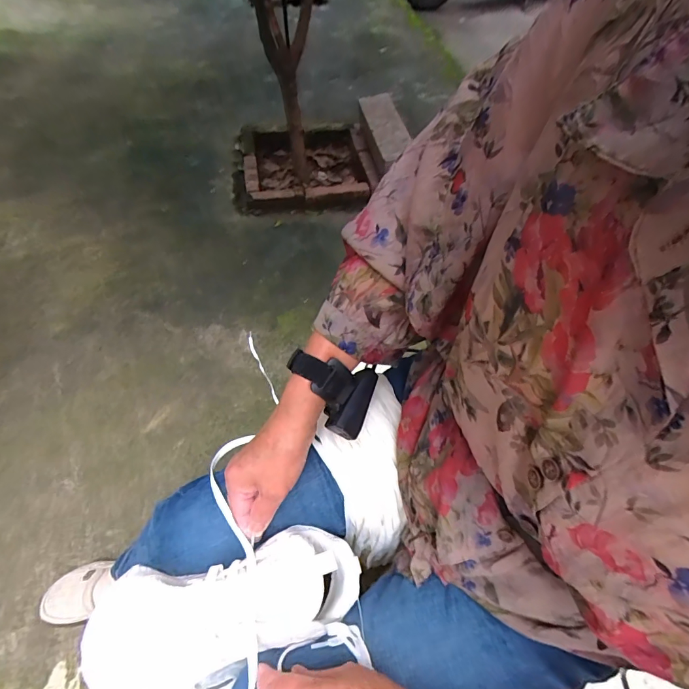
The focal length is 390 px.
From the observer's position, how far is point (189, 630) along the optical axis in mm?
309

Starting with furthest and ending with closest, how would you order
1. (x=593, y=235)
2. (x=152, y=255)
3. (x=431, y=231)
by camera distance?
(x=152, y=255)
(x=431, y=231)
(x=593, y=235)

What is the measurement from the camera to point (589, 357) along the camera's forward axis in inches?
6.82

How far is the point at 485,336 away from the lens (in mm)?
228

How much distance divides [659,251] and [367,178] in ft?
4.781

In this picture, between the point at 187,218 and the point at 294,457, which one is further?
the point at 187,218

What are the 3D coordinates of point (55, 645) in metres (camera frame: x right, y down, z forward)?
(-0.487, 0.508, 0.660)

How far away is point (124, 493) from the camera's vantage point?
790 mm

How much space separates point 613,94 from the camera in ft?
0.528

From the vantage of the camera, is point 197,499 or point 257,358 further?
point 257,358

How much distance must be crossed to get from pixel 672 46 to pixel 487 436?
0.697ft

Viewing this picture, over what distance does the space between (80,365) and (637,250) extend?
114.5 cm

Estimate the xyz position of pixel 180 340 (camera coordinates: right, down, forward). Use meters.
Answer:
(-0.429, -0.009, 1.025)

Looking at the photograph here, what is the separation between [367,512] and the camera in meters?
0.416

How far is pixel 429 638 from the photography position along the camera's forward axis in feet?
1.115

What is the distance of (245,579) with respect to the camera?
12.93 inches

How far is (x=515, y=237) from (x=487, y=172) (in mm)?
64

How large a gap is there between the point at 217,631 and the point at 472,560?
21.0cm

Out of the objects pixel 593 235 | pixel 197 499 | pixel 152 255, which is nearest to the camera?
pixel 593 235

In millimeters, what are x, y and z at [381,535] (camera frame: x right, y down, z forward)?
(41, 212, 435)

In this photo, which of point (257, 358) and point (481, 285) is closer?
point (481, 285)

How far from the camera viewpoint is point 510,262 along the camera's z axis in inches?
8.21

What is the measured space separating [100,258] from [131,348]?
0.339 meters
